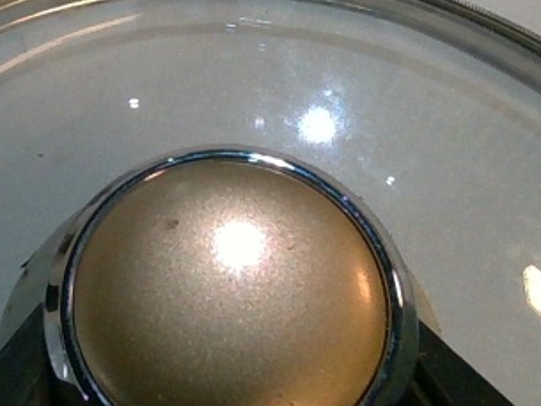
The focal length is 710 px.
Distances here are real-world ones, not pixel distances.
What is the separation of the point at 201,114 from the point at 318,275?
4.25 inches

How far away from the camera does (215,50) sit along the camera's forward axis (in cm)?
19.5

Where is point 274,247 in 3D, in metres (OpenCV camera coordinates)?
(0.000, 0.005, 0.087)

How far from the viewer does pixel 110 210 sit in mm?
87

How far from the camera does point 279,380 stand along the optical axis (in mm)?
78

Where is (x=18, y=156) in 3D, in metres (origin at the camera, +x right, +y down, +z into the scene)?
(-0.065, -0.012, 0.176)

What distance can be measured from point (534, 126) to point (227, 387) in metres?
0.139

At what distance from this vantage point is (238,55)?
19.5 centimetres

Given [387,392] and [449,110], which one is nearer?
[387,392]

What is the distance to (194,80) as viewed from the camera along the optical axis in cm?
19.0

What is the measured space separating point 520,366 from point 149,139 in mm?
100

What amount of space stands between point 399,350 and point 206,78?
0.393 feet

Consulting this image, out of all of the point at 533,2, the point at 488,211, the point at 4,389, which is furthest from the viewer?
the point at 533,2

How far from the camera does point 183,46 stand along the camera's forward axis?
195mm

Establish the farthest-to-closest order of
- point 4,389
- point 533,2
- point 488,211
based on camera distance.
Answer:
point 533,2, point 488,211, point 4,389

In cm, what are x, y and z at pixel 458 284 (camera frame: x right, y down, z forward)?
(4.2, 1.8, 17.1)

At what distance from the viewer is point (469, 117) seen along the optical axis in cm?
19.0

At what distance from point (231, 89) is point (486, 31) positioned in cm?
6.9

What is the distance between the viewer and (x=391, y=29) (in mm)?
202

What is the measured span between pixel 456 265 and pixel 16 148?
0.366 feet

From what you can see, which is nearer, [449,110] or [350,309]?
[350,309]

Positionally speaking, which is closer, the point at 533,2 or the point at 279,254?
the point at 279,254

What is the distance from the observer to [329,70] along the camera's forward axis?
19.5cm
